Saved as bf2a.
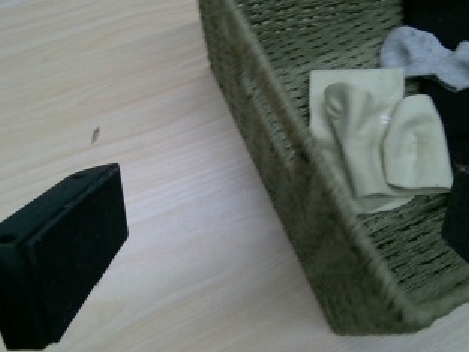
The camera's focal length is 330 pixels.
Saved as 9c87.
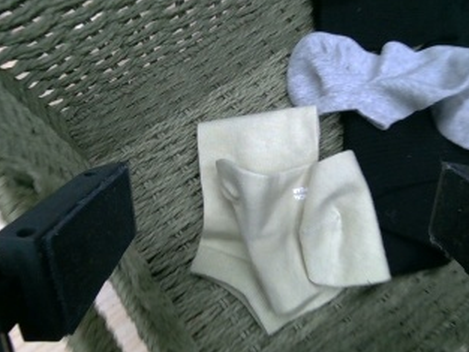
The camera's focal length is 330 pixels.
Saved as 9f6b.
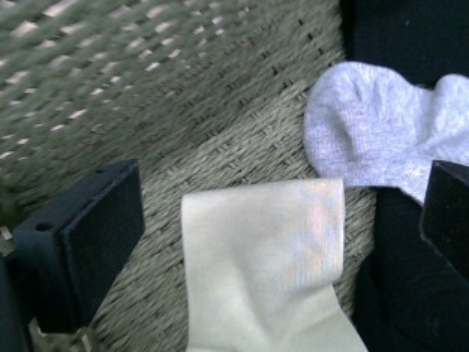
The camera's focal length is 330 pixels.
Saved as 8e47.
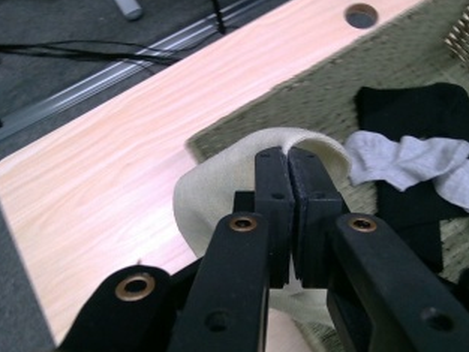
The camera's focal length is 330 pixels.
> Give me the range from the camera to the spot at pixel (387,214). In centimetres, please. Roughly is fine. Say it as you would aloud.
Thirty-five centimetres.
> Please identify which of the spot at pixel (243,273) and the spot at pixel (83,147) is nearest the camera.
The spot at pixel (243,273).
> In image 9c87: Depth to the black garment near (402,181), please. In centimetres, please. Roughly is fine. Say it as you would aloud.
Twenty centimetres.
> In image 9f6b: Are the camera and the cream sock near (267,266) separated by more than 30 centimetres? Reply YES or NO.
NO.
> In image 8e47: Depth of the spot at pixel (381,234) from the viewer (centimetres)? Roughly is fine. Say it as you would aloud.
Seven centimetres.
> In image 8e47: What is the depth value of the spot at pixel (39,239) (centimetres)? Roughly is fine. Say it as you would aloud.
Forty centimetres.
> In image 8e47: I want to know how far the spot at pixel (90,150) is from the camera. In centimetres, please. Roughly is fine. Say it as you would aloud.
Forty-four centimetres.
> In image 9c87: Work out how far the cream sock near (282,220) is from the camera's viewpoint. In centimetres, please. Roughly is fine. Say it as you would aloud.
Nineteen centimetres.
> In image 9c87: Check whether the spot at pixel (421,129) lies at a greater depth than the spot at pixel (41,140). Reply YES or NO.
YES.
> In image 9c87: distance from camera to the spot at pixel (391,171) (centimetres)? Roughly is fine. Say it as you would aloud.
Twenty centimetres.
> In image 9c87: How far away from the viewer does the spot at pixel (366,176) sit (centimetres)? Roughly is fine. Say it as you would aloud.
Twenty centimetres.
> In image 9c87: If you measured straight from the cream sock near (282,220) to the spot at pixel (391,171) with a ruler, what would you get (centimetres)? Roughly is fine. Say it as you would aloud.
Eight centimetres.
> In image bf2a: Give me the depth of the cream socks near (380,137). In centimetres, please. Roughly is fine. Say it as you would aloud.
Twenty-four centimetres.
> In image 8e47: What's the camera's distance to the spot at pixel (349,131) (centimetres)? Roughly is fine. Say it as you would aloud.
Forty centimetres.
